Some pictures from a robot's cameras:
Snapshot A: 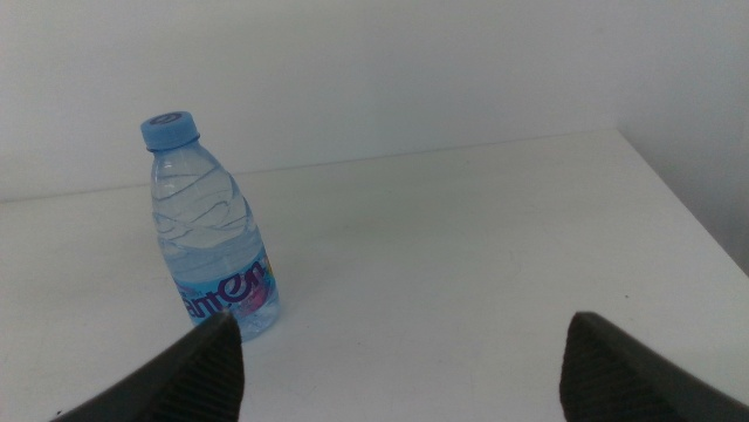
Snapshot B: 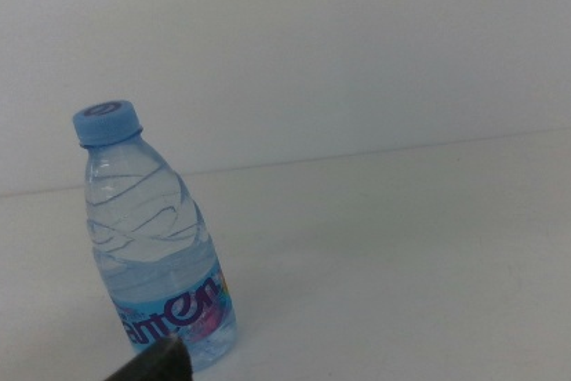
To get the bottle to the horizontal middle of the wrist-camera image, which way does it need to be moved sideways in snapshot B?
right
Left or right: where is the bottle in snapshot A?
left
